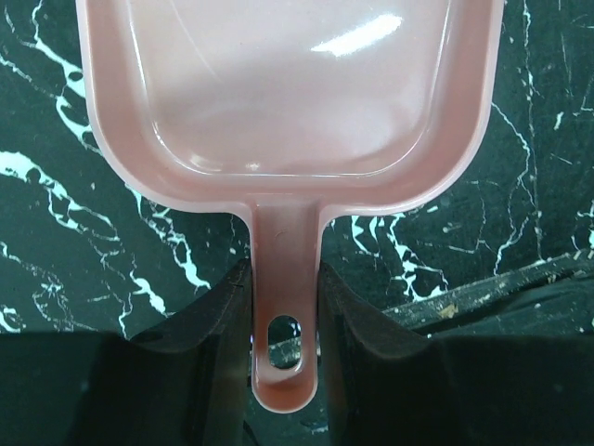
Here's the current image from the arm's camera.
**Question:** camera to the spot at pixel column 376, row 28 distance pls
In millimeters, please. Use a full sentence.
**Answer:** The spot at pixel column 376, row 28 is at a depth of 140mm.

**Question:** What's the camera depth reading for the spot at pixel column 99, row 208 in millimeters? Use a full sentence.
**Answer:** The distance from the camera to the spot at pixel column 99, row 208 is 207mm.

**Question:** How far back from the lens is the spot at pixel column 82, row 95 in millimeters? Use a full sentence.
**Answer:** The spot at pixel column 82, row 95 sits 180mm from the camera.

**Question:** depth of the spot at pixel column 84, row 247
In millimeters, please. Use a full sentence.
**Answer:** The distance from the camera to the spot at pixel column 84, row 247 comes out to 218mm.

**Question:** what's the real distance the spot at pixel column 516, row 92 to the spot at pixel column 99, row 208
In millimeters, please. Use a full sentence.
**Answer:** The distance of the spot at pixel column 516, row 92 from the spot at pixel column 99, row 208 is about 233mm.

**Question:** What's the depth of the spot at pixel column 263, row 48 in this frame in millimeters? Use a full sentence.
**Answer:** The spot at pixel column 263, row 48 sits 142mm from the camera.

